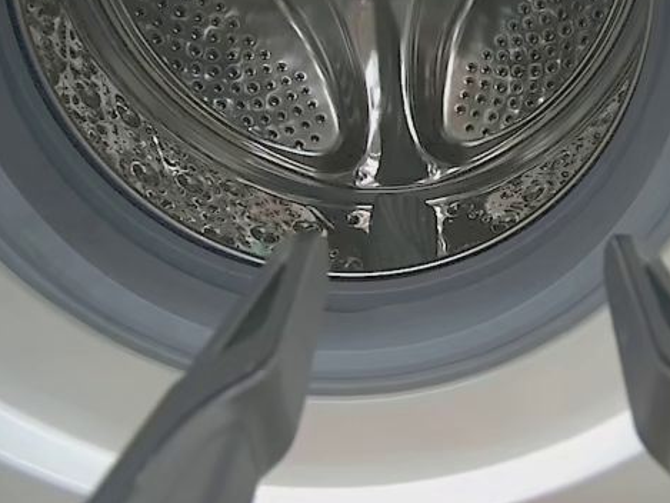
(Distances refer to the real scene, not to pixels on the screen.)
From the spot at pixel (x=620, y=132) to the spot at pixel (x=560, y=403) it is 149 millimetres.
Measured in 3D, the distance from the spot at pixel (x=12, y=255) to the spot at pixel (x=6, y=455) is 104 millimetres.
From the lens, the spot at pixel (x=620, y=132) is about 288 millimetres away.
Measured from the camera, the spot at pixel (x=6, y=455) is 375 millimetres away.
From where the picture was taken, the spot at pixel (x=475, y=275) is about 342 millimetres away.
